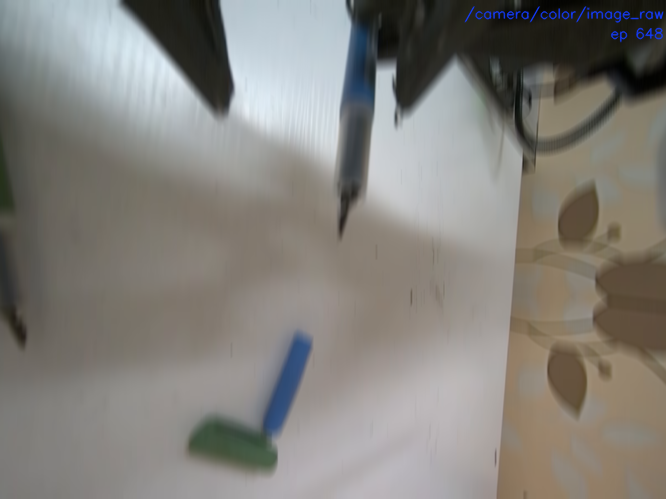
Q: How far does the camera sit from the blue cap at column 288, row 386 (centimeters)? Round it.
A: About 18 centimetres.
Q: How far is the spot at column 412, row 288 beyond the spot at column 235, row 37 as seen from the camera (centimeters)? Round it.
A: Close to 22 centimetres.
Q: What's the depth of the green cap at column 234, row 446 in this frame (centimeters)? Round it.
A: Looks like 15 centimetres.
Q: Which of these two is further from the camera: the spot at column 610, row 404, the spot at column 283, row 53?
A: That's the spot at column 610, row 404.
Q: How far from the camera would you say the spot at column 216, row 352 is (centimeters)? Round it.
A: Around 15 centimetres.
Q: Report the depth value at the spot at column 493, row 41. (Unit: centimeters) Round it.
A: Estimated at 10 centimetres.
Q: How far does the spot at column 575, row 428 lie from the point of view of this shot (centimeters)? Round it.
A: It's 55 centimetres away.
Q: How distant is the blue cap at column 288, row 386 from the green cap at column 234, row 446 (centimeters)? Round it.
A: About 4 centimetres apart.
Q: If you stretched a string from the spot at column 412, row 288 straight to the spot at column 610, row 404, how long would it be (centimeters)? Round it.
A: Around 51 centimetres.
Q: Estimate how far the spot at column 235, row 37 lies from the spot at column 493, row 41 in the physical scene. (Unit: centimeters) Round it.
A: Close to 9 centimetres.
